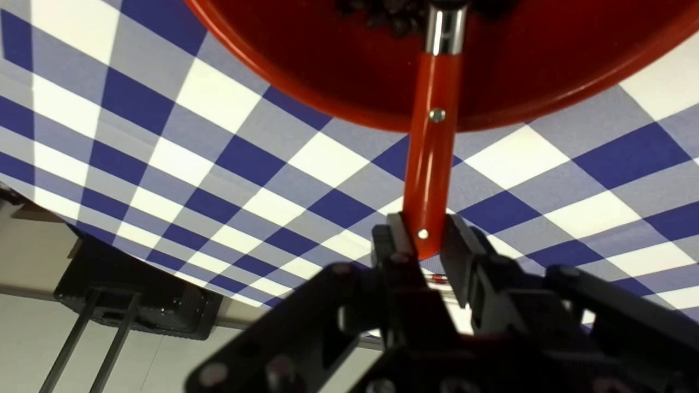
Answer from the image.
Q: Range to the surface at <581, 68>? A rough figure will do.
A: 0.14 m
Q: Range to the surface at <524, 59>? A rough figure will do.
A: 0.16 m
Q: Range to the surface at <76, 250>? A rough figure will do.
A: 1.54 m
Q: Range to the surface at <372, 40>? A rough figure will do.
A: 0.18 m
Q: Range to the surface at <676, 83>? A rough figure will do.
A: 0.18 m
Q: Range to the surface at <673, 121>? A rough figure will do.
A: 0.20 m
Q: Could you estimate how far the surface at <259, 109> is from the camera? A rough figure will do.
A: 0.24 m
